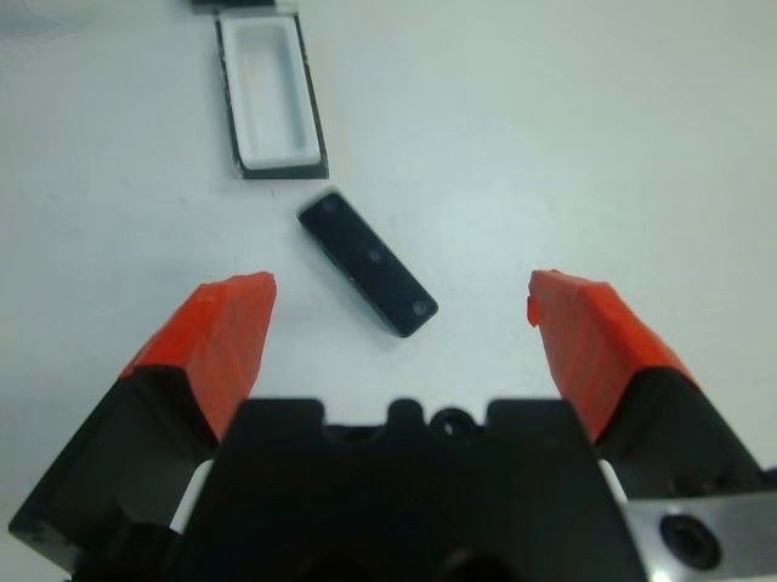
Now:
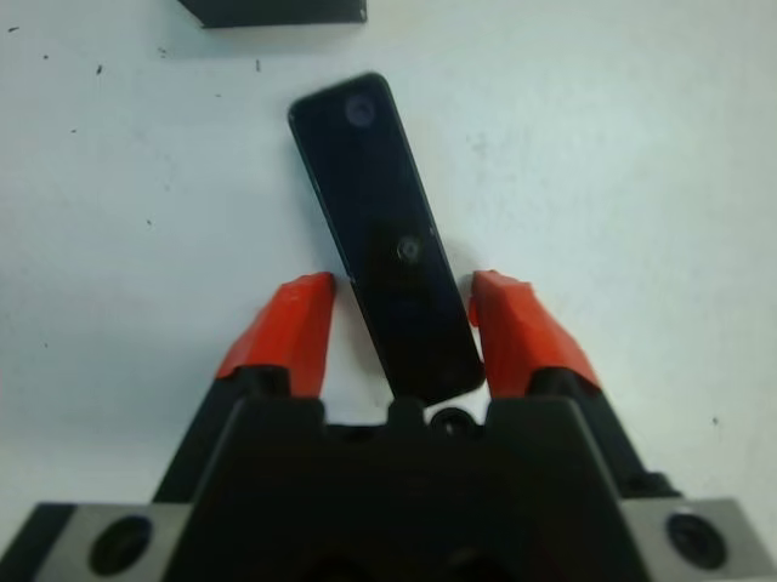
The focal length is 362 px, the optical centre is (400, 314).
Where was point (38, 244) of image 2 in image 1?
[143, 299]
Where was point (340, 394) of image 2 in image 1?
[337, 366]
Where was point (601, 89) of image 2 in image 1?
[445, 188]
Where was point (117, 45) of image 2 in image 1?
[196, 192]
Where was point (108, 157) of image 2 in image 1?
[191, 247]
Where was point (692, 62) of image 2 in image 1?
[486, 170]
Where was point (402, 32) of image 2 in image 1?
[345, 174]
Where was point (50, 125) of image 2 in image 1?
[155, 234]
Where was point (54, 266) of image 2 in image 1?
[153, 311]
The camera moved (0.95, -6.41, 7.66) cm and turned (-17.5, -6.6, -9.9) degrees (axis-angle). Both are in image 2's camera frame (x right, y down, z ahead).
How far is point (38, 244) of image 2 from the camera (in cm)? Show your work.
In image 1: (143, 299)
Lens distortion: too large to triangulate
Depth by eye ≈ 11.0 cm
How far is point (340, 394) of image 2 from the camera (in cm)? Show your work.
In image 1: (337, 366)
Lens distortion: small
Without the rotation = (337, 366) rotated by (17.5, 6.6, 9.9) degrees = (381, 247)
Parallax in y = 247 - 394 = -147 px
Pixels from centre = 247 - 314 = -67 px
Depth = (focal length · move down - pixels from centre · move ahead) / parallax = (362 · (-6.41) - (-67) · 7.66) / (-147) = (-2320.42 - (-513.22)) / (-147) = -1807.2 / (-147) = 12.3 cm
